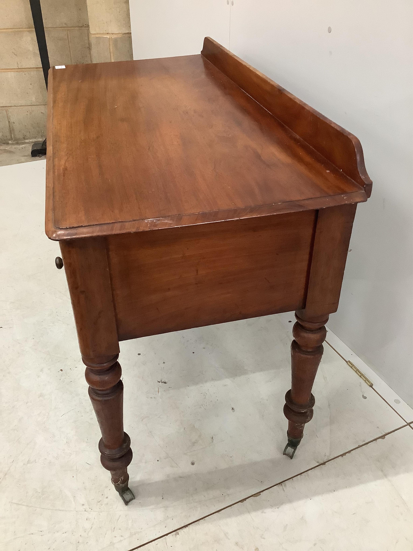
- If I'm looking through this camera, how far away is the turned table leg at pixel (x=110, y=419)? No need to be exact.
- Estimated at 163 cm.
